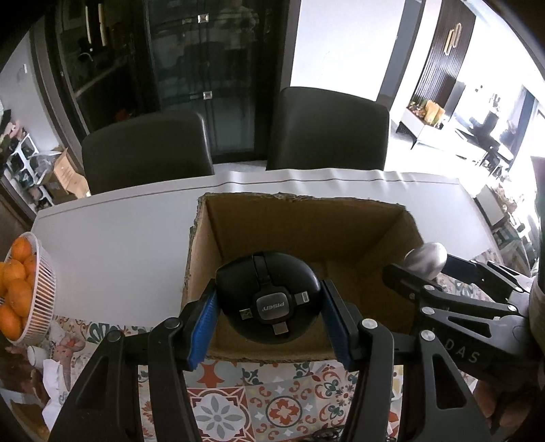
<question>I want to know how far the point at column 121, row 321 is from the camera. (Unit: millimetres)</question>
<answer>251 mm</answer>
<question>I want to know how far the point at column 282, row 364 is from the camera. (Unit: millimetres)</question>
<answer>246 mm</answer>
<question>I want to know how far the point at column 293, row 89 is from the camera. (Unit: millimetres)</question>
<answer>475 mm</answer>
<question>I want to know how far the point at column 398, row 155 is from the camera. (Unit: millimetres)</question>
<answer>1815 mm</answer>
